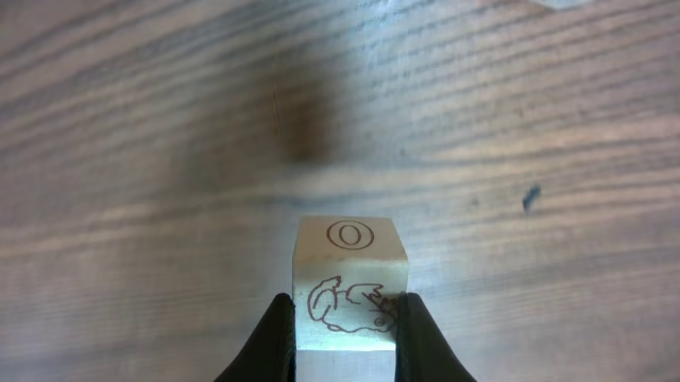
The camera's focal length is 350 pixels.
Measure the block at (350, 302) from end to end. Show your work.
Real span ≈ 3.8 cm
Edge pixels: (350, 218), (350, 349)
Span in the image = 349 - 218 = 131 px
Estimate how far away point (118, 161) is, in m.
0.152
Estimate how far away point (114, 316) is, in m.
0.178
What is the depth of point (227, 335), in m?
0.186
